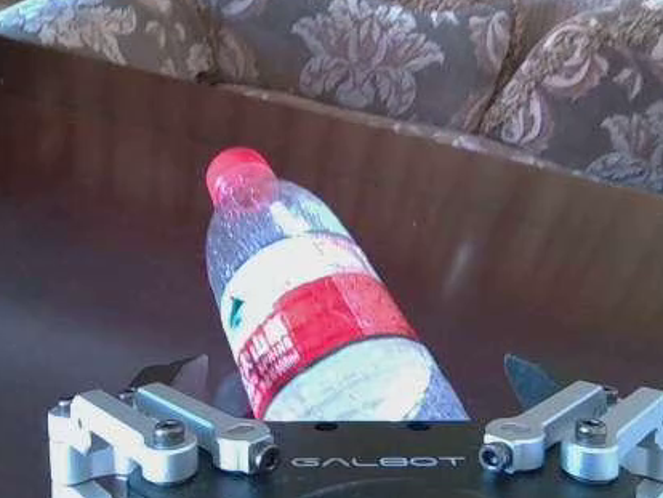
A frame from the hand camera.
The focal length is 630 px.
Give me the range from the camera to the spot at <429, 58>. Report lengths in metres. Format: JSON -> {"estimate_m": 1.297}
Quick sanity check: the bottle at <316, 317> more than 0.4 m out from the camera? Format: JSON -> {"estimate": false}
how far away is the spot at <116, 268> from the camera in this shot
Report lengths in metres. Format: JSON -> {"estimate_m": 0.298}
